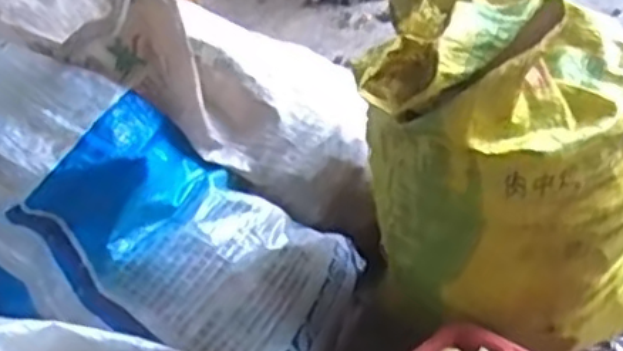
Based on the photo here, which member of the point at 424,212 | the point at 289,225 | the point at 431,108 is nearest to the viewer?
the point at 431,108

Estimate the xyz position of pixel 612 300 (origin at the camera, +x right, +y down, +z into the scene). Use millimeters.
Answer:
(423, 176, 1071)

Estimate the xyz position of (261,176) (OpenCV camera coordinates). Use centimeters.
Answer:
(-7.2, 0.3, 117.6)

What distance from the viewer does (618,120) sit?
0.913m

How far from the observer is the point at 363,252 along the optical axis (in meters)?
1.338

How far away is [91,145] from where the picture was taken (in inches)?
40.37

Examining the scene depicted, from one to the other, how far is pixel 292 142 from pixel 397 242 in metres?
0.220

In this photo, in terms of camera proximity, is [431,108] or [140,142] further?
[140,142]

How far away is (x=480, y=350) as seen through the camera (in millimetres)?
999

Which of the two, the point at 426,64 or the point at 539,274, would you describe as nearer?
the point at 426,64

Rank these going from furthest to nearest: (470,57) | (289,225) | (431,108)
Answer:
(289,225)
(431,108)
(470,57)

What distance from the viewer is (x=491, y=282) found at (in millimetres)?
1011

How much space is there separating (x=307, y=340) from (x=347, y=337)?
0.237 m

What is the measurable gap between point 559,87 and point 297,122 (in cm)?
39.9

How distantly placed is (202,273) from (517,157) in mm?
422

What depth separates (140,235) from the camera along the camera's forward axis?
3.369 ft

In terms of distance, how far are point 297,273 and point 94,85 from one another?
35.6 centimetres

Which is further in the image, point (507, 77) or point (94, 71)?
point (94, 71)

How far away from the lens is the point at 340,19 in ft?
8.427

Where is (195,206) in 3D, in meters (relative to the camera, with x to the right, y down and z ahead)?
(-0.151, 0.042, 1.072)

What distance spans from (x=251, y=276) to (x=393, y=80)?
1.155 feet

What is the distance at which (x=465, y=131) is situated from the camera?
885mm

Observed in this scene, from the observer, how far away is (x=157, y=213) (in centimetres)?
104.1
